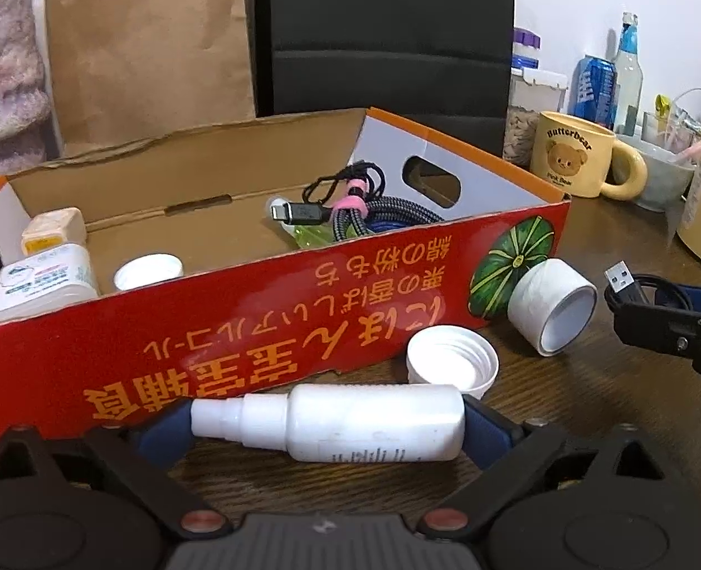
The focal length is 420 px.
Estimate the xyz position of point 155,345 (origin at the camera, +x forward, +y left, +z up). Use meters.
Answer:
(0.128, 0.065, -0.020)

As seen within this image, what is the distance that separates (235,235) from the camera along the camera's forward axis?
29.2cm

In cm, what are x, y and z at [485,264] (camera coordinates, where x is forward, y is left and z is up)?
(18.4, -6.2, 1.0)

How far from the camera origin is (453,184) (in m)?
0.272

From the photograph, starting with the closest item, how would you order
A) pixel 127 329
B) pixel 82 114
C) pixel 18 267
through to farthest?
1. pixel 127 329
2. pixel 18 267
3. pixel 82 114

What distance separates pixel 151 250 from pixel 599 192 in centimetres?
46.1

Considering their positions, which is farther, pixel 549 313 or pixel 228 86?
pixel 228 86

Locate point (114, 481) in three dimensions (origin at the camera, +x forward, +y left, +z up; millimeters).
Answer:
(67, 47, -39)

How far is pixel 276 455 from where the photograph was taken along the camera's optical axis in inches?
5.83

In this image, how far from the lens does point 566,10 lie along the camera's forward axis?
481 mm

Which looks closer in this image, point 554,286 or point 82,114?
point 554,286

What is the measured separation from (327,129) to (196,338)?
0.882 ft

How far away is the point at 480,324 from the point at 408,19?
0.295 metres

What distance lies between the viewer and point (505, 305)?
21.4 centimetres

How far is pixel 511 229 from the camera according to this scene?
7.06 inches

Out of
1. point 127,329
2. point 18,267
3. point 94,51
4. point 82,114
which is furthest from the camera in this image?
point 82,114

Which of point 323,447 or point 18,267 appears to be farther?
point 18,267

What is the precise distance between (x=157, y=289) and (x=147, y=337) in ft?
0.063

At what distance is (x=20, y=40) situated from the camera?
0.233m

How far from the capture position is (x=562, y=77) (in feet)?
1.352

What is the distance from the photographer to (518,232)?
0.600 ft

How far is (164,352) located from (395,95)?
0.331m

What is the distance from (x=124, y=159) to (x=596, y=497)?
0.348 meters
